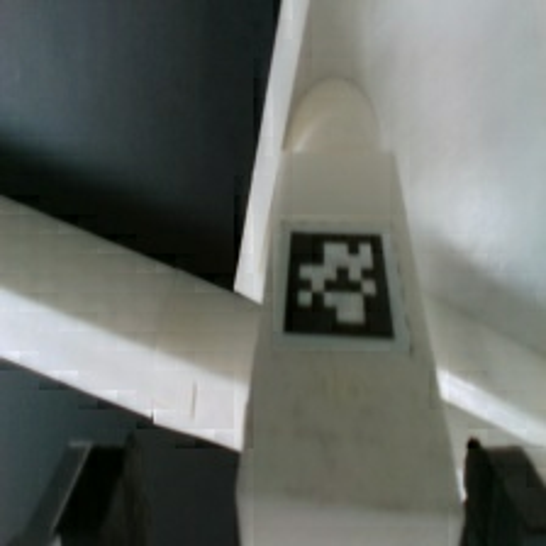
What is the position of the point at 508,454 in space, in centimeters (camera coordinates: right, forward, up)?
(4.6, 7.6, -2.1)

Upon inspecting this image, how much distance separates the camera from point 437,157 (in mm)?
138

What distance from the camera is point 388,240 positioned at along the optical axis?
0.087 metres

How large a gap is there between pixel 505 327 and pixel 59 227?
0.183 meters

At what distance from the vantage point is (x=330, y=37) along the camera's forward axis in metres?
0.128

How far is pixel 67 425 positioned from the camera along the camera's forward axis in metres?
0.203

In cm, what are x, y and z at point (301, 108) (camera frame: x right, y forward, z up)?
(0.8, 13.4, 3.2)

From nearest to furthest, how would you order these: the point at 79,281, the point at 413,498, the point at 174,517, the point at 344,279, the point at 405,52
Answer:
the point at 413,498, the point at 344,279, the point at 405,52, the point at 79,281, the point at 174,517

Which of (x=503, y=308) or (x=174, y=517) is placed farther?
(x=174, y=517)

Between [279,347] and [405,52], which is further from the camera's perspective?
[405,52]

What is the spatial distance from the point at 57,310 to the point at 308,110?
100 millimetres

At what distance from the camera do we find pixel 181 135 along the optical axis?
144mm

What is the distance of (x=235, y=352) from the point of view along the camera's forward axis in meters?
0.150

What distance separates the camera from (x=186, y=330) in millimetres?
149

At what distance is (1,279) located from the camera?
14.1cm

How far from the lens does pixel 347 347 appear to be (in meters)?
0.070

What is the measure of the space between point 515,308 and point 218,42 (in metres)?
0.129

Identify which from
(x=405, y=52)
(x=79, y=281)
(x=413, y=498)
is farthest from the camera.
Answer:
(x=79, y=281)

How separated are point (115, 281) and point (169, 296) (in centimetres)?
2.1

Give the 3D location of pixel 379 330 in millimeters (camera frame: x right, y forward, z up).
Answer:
(19, 72, -7)

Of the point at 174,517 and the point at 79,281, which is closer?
the point at 79,281
